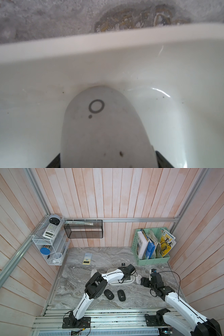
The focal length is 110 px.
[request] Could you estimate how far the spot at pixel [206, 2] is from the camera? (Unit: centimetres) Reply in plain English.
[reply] The distance from the camera to the spot at pixel [206, 2] is 11.4 cm.
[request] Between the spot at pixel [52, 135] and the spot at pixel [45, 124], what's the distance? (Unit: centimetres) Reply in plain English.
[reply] The segment joining the spot at pixel [52, 135] and the spot at pixel [45, 124] has a length of 1.0 cm.
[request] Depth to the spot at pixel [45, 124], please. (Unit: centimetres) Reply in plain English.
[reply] The spot at pixel [45, 124] lies at roughly 9.1 cm from the camera.
